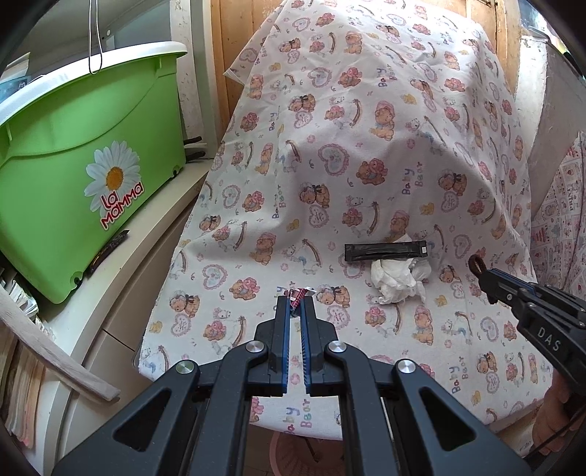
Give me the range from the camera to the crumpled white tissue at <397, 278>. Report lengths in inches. 8.7
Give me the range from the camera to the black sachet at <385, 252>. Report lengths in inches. 9.5
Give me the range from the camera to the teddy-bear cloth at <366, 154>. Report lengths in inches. 8.3
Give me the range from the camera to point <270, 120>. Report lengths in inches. 11.2
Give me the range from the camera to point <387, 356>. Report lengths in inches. 7.3
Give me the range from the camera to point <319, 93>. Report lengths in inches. 9.3
